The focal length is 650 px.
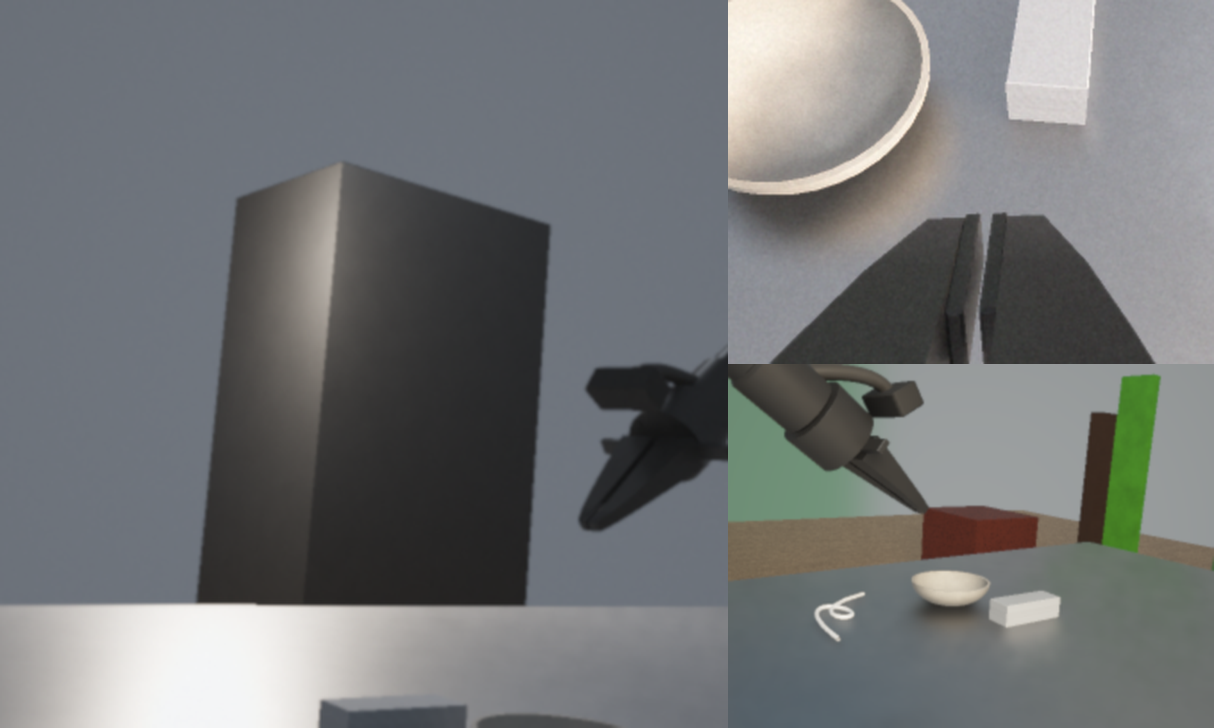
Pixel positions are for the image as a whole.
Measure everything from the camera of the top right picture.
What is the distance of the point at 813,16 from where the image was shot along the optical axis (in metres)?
0.310

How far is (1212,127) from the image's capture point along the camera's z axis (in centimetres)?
27.4

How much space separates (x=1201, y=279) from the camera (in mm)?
244

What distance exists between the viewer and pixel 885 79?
298 millimetres

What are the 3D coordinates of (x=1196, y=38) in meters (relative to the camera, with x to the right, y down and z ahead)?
(0.110, -0.070, 0.299)

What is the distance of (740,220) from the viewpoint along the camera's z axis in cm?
27.8

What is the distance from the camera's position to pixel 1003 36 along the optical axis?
310 mm

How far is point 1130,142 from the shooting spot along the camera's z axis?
0.276 meters

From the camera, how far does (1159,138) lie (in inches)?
10.82

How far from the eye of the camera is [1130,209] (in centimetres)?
26.1
